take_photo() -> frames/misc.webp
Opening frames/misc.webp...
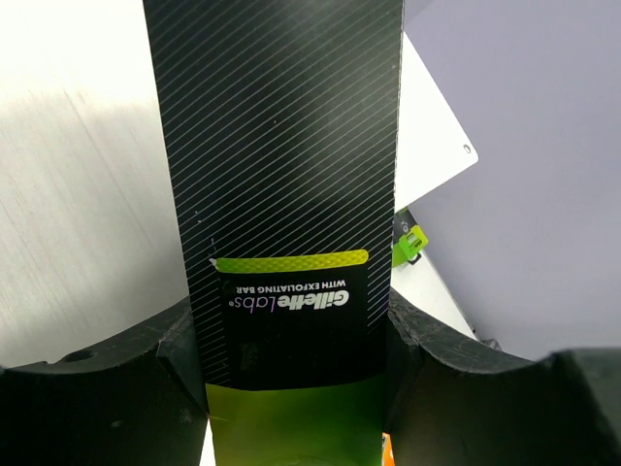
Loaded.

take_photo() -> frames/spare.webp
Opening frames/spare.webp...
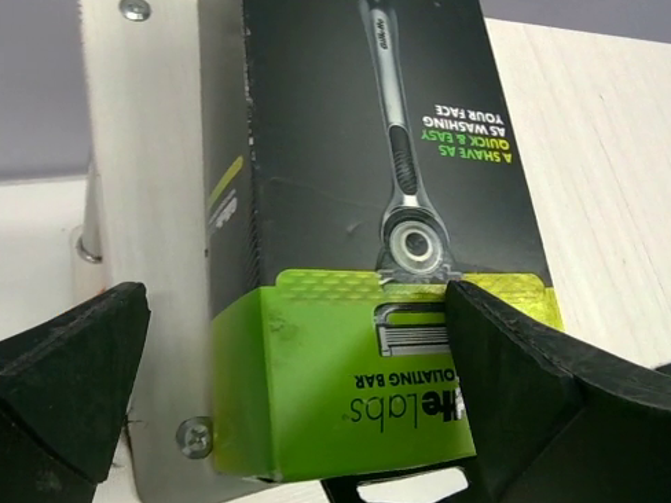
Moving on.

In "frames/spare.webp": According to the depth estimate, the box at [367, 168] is 15.4 cm from the camera.
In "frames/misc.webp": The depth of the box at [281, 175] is 9.0 cm.
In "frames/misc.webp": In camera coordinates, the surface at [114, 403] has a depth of 5.8 cm.
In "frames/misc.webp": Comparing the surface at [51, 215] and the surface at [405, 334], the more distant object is the surface at [51, 215].
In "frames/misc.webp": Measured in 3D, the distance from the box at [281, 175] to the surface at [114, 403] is 5.6 cm.
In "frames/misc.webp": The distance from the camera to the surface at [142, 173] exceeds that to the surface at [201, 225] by 39.4 cm.
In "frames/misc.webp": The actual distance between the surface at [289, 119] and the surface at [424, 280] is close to 85.2 cm.
